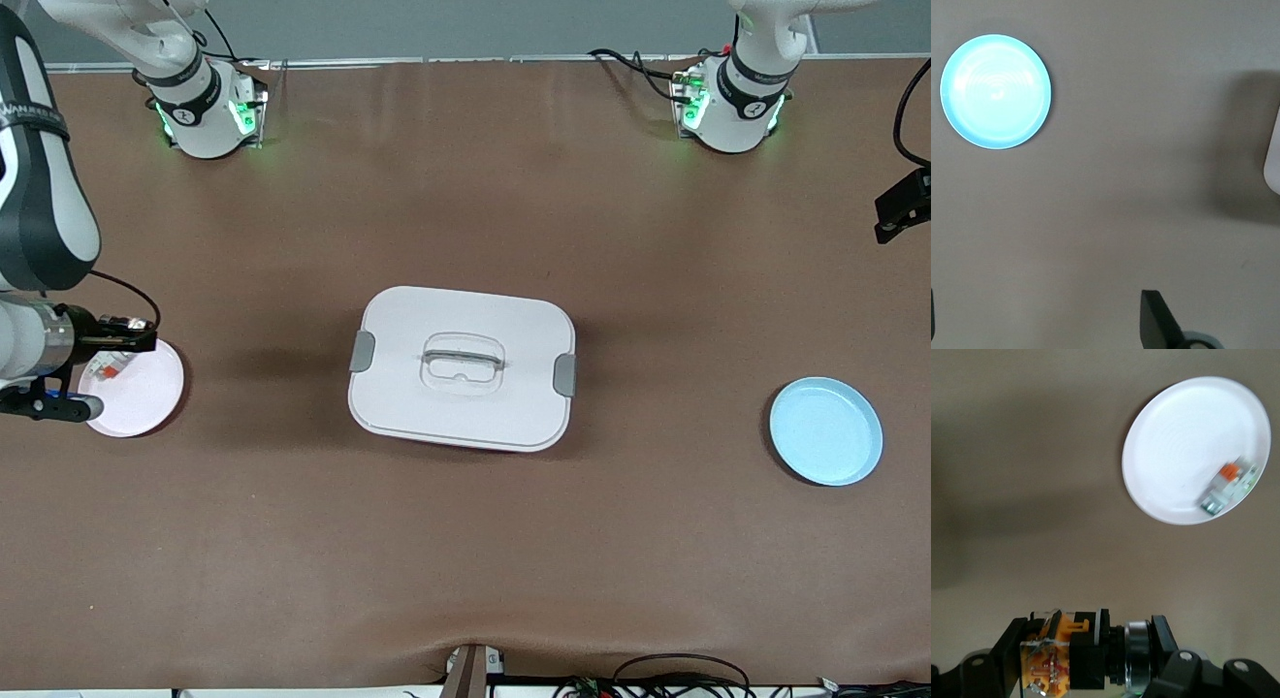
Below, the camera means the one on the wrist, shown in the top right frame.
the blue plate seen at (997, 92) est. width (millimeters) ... 186
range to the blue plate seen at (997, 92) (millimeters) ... 587
